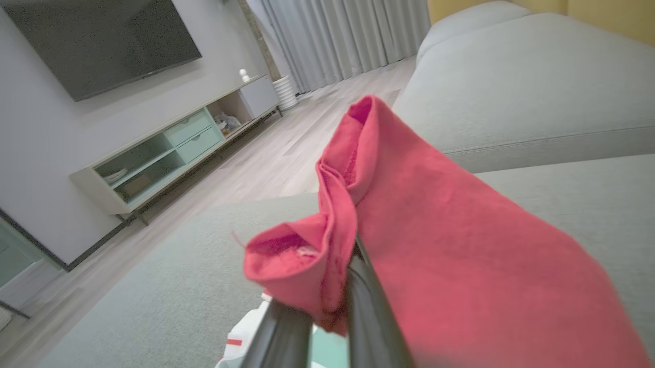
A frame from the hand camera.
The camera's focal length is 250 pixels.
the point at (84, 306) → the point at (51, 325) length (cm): 19.7
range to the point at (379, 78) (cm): 272.0
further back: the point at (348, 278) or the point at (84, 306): point at (84, 306)
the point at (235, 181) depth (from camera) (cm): 179.2
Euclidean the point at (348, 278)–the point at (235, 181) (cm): 185.1
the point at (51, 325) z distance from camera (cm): 117.0
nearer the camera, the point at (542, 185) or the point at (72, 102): point at (542, 185)
